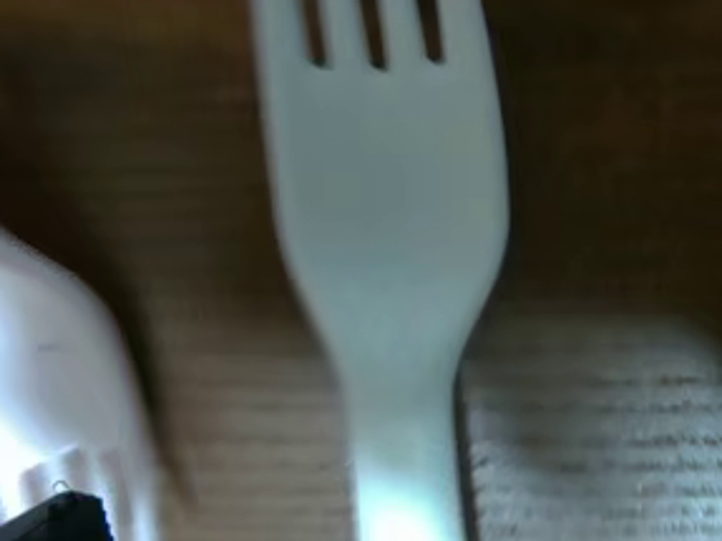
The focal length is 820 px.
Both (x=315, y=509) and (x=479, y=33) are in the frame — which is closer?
(x=479, y=33)

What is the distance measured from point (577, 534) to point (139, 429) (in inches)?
2.36

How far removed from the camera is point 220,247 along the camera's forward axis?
0.102 m

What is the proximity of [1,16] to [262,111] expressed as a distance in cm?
3.2

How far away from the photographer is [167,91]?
0.096 metres

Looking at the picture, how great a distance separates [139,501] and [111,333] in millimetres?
25

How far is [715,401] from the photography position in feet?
0.314

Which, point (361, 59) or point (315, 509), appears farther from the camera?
point (315, 509)

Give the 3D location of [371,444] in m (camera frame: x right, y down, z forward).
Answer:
(0.002, 0.022, 0.103)

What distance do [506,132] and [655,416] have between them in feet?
0.131

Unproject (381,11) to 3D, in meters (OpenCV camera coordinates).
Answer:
(0.002, -0.028, 0.088)

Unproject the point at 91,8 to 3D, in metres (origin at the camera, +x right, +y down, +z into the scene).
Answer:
(-0.030, -0.030, 0.095)

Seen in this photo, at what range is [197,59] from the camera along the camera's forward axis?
3.70 inches

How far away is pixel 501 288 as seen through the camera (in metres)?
0.096

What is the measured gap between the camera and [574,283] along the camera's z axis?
0.308 feet

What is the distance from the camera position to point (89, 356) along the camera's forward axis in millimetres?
109

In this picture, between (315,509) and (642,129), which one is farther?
(315,509)

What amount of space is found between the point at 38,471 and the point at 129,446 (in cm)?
1.3

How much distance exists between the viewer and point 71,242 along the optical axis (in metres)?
0.106

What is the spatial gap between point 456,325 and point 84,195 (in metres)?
0.048

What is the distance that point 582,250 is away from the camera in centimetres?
9.2
